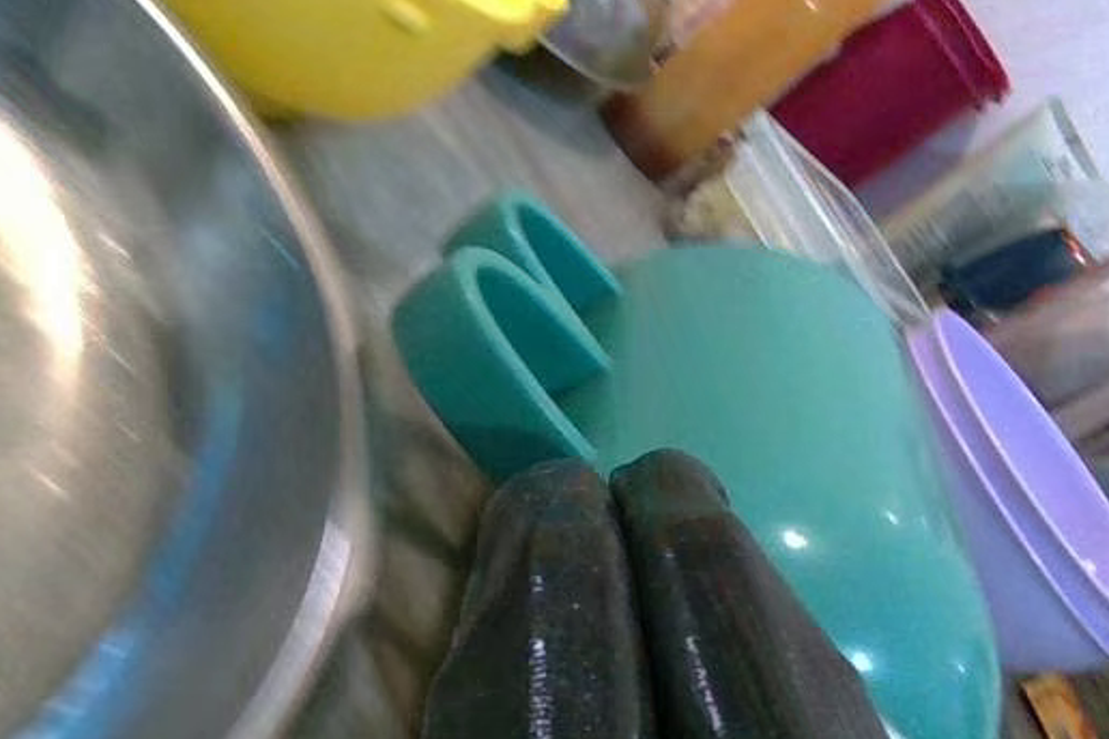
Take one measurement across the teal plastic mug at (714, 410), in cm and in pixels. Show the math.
Actual size ≈ 10.5 cm
Edge pixels: (469, 223), (988, 619)
Size in pixels = √((988 - 469)² + (619 - 223)²) = 653 px
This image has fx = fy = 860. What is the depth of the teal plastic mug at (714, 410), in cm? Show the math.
Distance from the camera = focal length × actual size / size in pixels = 860 × 10.5 / 653 = 13.8 cm
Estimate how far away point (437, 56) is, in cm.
17.0
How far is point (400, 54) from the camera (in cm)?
16.5
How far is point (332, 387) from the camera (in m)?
0.13
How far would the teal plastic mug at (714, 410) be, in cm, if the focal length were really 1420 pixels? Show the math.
Distance from the camera = focal length × actual size / size in pixels = 1420 × 10.5 / 653 = 22.8 cm
